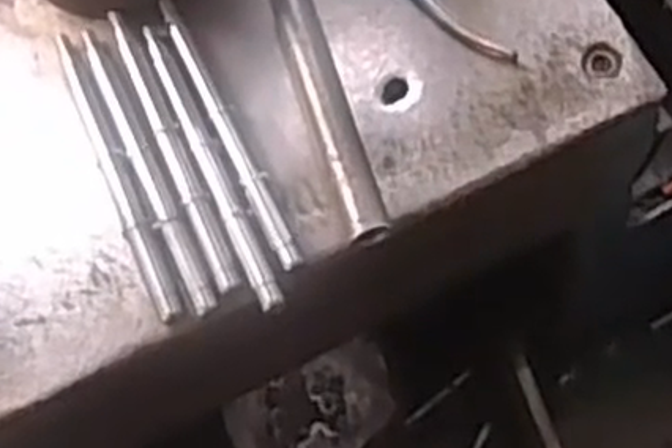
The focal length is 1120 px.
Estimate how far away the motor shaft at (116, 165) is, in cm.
53.1
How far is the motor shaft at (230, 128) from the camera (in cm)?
54.1
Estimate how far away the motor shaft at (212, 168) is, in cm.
53.0
